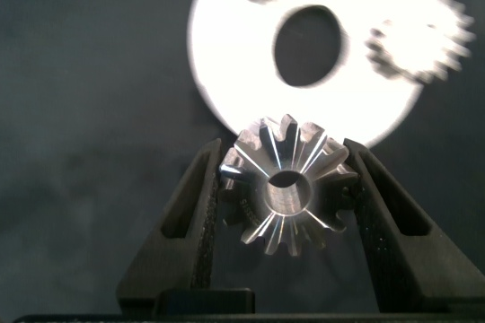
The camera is 19.0 cm above the table.
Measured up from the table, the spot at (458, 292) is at 13.4 cm.
